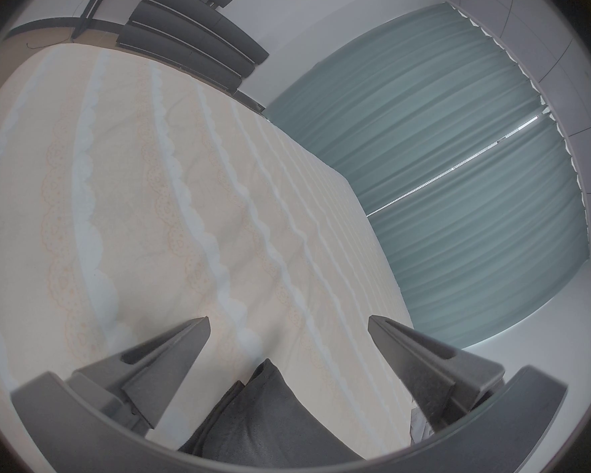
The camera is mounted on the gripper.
Quick one: the spot at pixel (294, 124) nearer the lens than the spot at pixel (260, 371)?
A: Yes
B: No
B
what depth is the spot at pixel (279, 140) at
A: 22.6 centimeters
B: 40.1 centimeters
C: 7.1 centimeters
D: 12.7 centimeters
B
Check whether the distance from the camera to the spot at pixel (362, 213) is below 42 centimeters.
A: Yes
B: No
B
Compute the depth of the spot at pixel (401, 209) in camera coordinates.
A: 132.4 centimeters
B: 85.8 centimeters
C: 204.3 centimeters
D: 55.6 centimeters
A
closer to camera: the spot at pixel (252, 88) or the spot at pixel (145, 224)?
A: the spot at pixel (145, 224)
B: the spot at pixel (252, 88)
A
